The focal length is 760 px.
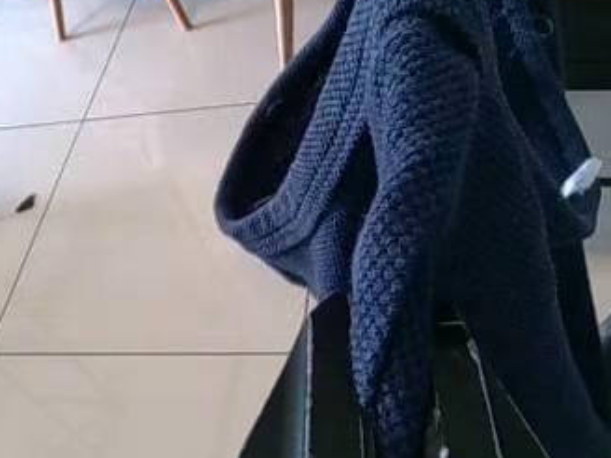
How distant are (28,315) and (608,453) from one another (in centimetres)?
126.0

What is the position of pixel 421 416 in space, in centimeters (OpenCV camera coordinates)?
(1.2, 1.9, 7.5)

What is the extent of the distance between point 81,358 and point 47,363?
0.188 feet

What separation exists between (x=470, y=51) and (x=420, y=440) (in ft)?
0.148

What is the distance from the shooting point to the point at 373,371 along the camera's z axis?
77 mm

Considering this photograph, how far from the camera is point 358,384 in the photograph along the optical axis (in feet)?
0.254

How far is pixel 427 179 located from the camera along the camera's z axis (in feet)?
0.275

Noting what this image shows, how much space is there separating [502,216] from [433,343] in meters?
0.029

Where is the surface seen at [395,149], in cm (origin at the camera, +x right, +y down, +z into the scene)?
(1.0, -0.9, 8.7)

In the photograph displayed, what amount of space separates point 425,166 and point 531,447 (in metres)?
0.031

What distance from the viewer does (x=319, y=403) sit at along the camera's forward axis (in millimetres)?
74

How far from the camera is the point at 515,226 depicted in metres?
0.103

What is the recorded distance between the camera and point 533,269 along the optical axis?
0.360 ft

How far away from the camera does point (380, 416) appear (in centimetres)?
7.5

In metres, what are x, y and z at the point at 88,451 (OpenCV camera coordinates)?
(-0.314, 0.323, 1.112)

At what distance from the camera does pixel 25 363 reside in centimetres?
123.8

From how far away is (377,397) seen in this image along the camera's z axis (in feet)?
0.249
